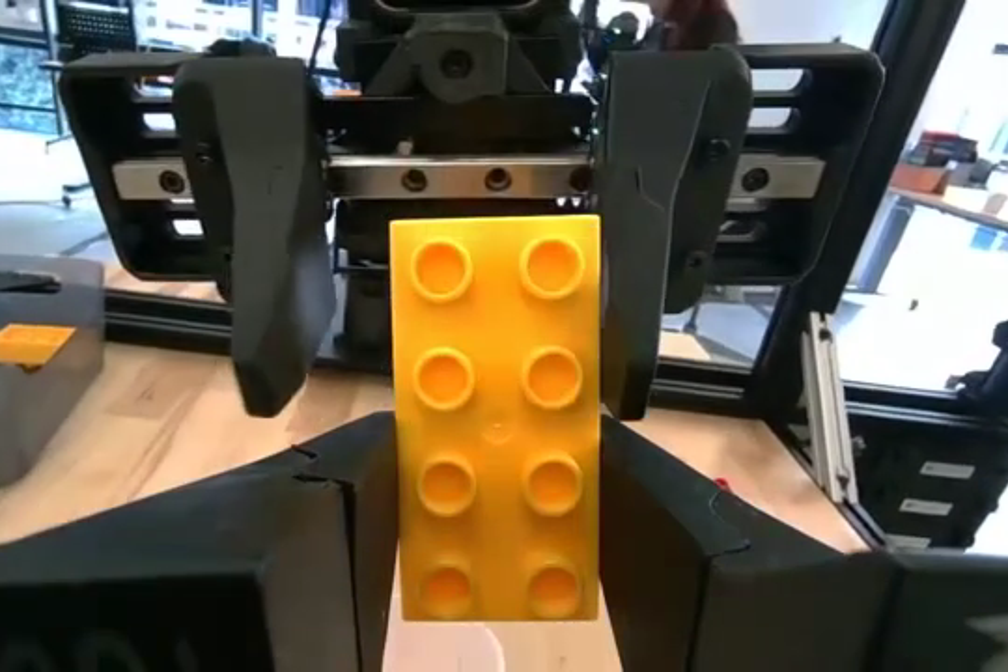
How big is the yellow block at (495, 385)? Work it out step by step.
Physical size ≈ 6.5 cm
Edge pixels: (495, 219), (495, 618)
Size in the image = 618 - 219 = 399 px
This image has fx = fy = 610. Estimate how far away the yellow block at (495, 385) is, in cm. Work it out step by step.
Depth = focal length · physical size / size in the image = 610 · 6.5 / 399 = 9.9 cm
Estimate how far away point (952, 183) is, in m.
3.228
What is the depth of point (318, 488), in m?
0.068
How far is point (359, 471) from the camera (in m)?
0.077
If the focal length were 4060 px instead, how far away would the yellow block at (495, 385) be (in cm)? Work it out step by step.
Depth = focal length · physical size / size in the image = 4060 · 6.5 / 399 = 66.1 cm
